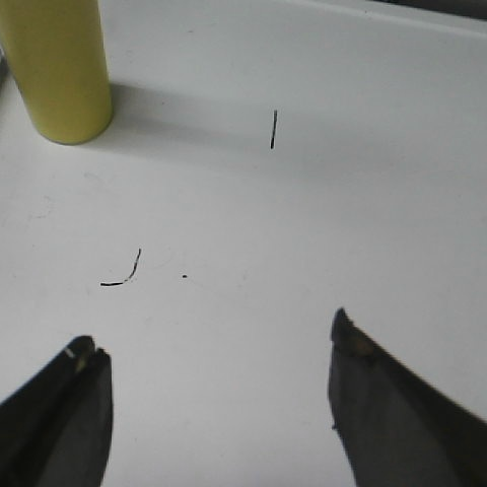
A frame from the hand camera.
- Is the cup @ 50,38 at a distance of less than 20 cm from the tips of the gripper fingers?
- no
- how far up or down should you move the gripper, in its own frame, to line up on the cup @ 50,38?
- 7.4 cm up
